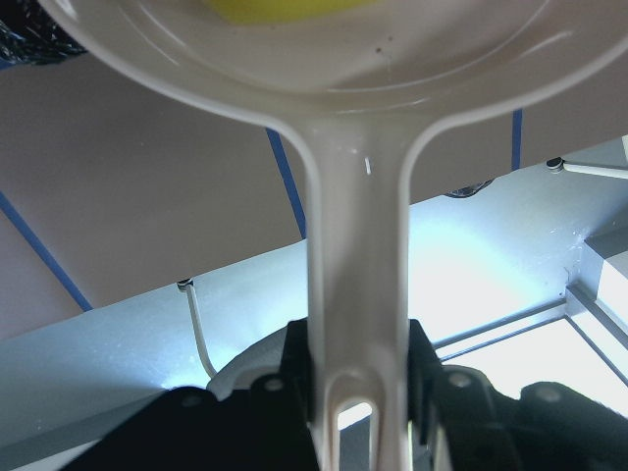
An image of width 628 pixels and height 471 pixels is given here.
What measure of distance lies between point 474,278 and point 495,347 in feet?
1.474

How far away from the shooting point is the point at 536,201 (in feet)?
5.453

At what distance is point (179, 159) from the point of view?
405mm

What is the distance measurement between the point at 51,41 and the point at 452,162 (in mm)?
364

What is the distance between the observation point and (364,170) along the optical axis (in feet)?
0.439

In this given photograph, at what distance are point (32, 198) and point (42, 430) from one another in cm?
174.4

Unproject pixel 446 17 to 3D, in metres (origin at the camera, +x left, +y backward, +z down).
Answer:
(-0.046, -0.168, -0.080)

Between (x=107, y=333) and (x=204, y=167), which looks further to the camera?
(x=107, y=333)

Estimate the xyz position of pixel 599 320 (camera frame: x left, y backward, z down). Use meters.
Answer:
(-1.135, -1.872, 0.352)

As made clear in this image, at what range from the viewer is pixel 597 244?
184.7cm

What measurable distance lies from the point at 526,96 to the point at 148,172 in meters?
0.341

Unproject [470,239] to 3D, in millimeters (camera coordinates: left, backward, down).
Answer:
(-548, -1690, 20)

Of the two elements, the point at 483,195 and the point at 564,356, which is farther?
the point at 564,356

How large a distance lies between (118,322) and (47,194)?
1.248 metres

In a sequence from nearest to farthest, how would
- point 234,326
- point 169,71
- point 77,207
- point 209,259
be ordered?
1. point 169,71
2. point 77,207
3. point 209,259
4. point 234,326

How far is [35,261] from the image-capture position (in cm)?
42.9

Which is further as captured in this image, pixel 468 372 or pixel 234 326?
pixel 234 326

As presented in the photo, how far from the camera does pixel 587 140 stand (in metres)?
0.494

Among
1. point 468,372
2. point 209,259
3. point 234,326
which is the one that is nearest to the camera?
point 468,372

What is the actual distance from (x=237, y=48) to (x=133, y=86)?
9.05 inches

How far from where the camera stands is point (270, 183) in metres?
0.439

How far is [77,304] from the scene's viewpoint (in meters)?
0.467

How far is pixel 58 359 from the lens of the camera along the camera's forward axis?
154.6cm
